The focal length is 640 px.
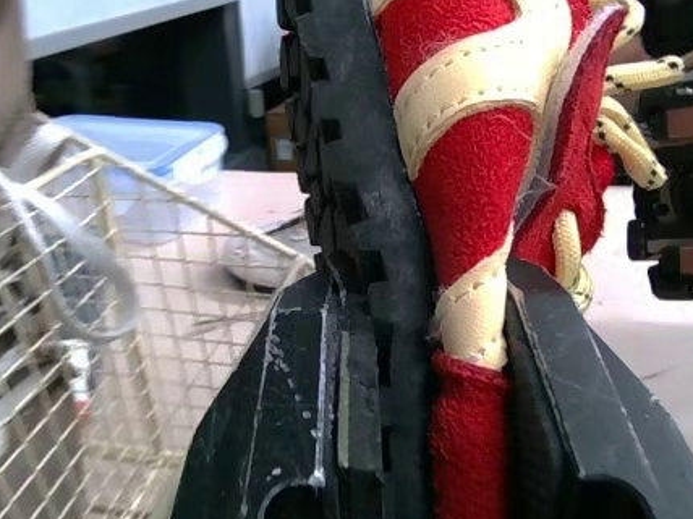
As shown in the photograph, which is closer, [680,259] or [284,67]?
[284,67]

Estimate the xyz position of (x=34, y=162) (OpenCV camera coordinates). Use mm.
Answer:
(-94, -30, 191)

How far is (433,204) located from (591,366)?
0.027m

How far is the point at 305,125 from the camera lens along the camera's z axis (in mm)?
94

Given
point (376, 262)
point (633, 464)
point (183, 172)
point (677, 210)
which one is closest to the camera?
point (633, 464)

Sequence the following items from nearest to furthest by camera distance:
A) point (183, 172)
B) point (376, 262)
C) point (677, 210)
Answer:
point (376, 262)
point (677, 210)
point (183, 172)

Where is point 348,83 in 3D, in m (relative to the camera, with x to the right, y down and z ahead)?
(0.001, -0.025, 0.087)

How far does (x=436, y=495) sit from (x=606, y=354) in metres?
0.024

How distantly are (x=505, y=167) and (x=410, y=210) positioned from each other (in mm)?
13

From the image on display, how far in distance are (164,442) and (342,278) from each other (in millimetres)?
265

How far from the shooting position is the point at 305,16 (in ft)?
0.297

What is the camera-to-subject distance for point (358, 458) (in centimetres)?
6.2

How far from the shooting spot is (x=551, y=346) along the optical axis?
0.225 feet

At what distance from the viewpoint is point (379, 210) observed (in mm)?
80

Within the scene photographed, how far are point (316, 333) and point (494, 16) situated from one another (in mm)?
51

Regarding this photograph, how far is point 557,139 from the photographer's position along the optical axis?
0.299ft

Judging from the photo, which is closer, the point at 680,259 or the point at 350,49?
the point at 350,49

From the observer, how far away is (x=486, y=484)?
0.220 ft

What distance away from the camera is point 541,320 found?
0.073m

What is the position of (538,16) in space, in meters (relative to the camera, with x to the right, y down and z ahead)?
(0.028, -0.035, 0.091)

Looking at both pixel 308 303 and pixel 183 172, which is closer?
pixel 308 303

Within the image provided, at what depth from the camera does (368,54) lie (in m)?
0.089
